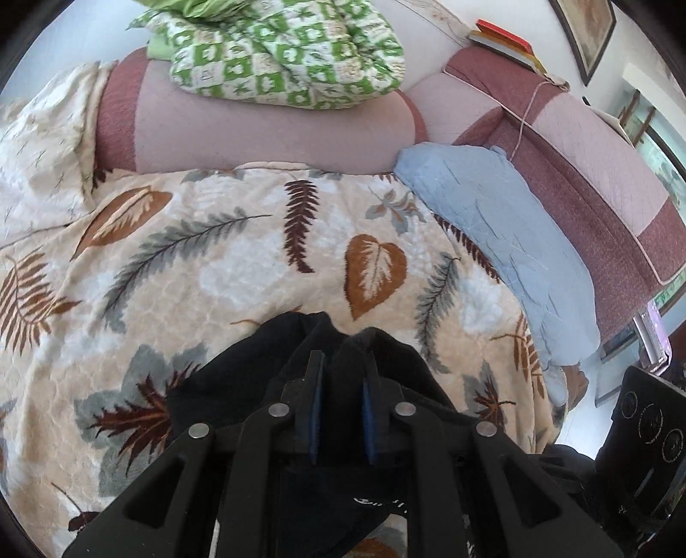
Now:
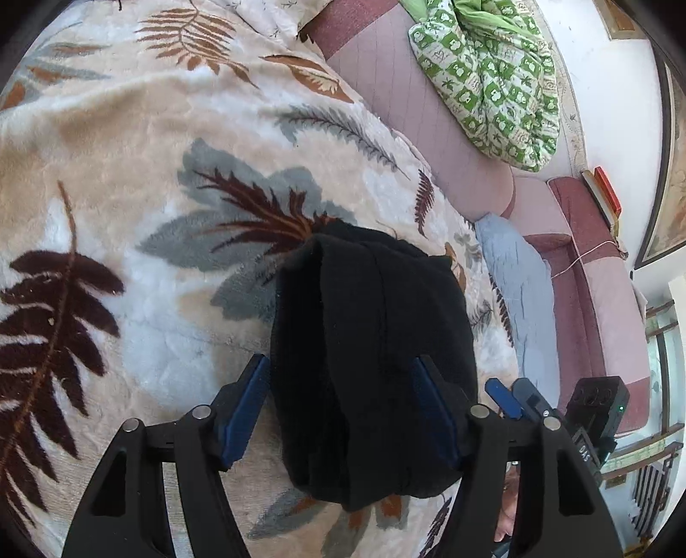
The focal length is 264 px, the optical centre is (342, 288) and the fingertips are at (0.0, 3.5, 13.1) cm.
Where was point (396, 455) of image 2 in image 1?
out of view
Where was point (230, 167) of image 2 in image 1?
[99, 404]
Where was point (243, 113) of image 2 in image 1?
[82, 344]
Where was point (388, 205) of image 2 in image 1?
[243, 286]
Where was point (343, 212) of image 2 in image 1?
[190, 354]
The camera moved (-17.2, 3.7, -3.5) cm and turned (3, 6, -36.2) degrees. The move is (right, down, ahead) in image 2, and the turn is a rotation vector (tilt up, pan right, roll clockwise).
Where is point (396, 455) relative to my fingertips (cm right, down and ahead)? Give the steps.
In image 1: out of view, so can't triangulate
Depth by eye ~ 11.2 cm
Right of the camera ~ 2.8 cm
Down from the camera ~ 8.4 cm
Offset = (right, down, depth) - fingertips = (2.8, 8.4, 11.2) - (0.0, 3.5, 13.1) = (2.8, 4.9, -1.9) cm
Would the fingertips close on that exact spot? no
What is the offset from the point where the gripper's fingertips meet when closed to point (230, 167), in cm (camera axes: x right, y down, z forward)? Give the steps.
In image 1: (99, 404)
Lens distortion: too large to triangulate
Depth by eye ~ 14.5 cm
Right of the camera ~ -7.1 cm
Down from the camera ~ -7.8 cm
Offset = (right, down, depth) - fingertips = (-7.1, -7.8, 14.5) - (0.0, 3.5, 13.1) = (-7.1, -11.3, 1.4) cm
Would the fingertips close on that exact spot? no
